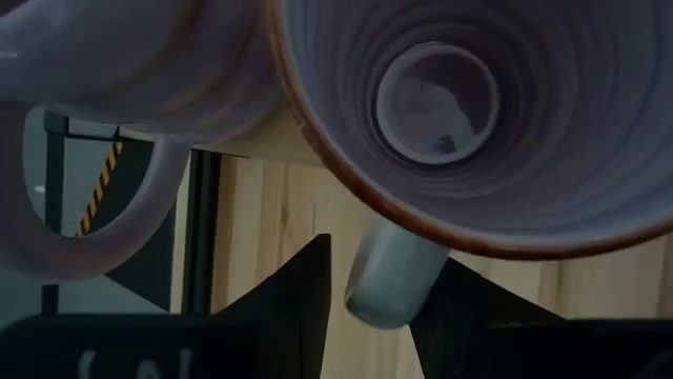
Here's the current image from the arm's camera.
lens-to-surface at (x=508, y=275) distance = 289 mm
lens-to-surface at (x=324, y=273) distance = 83 mm
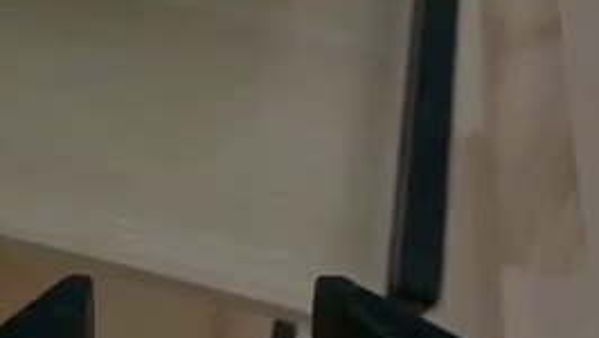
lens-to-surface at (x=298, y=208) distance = 210 mm
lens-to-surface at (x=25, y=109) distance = 204 mm
